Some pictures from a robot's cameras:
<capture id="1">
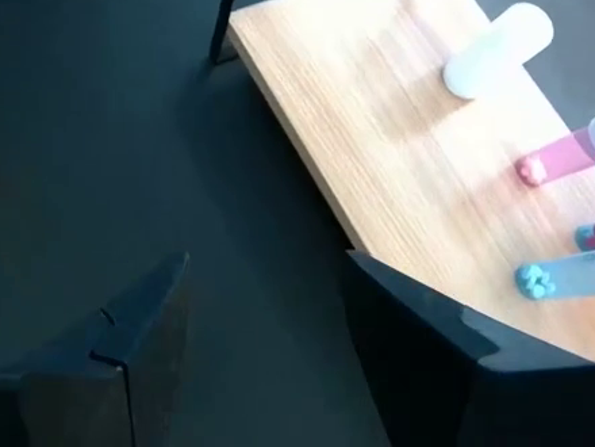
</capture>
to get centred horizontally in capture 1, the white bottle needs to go left.
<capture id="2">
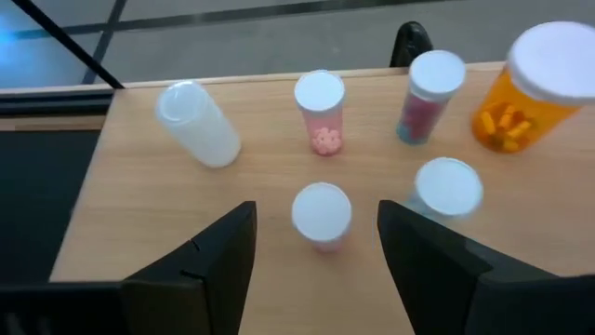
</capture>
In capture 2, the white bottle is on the left.
